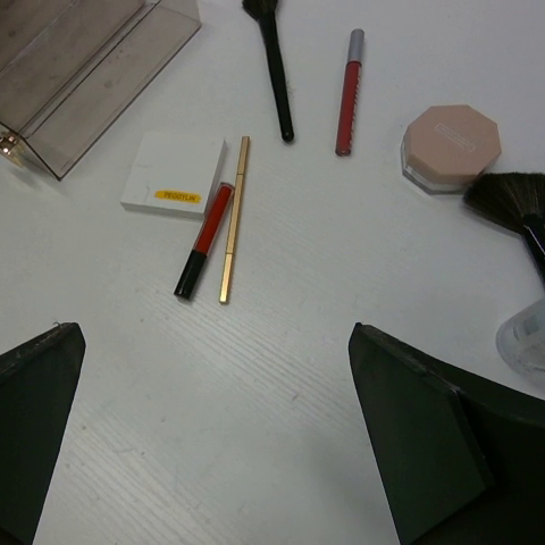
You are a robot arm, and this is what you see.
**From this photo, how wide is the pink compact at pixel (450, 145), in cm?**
Around 6.3 cm across.

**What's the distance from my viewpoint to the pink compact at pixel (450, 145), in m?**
Roughly 0.326 m from the viewpoint.

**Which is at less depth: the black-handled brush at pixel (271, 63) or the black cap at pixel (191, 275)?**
The black cap is nearer the lens.

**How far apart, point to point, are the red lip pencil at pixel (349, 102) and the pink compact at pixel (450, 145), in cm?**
approx 9.2 cm

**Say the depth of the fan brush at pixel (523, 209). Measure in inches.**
It's roughly 12.4 in from the lens.

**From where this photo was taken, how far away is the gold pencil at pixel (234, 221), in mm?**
Its depth is about 358 mm.

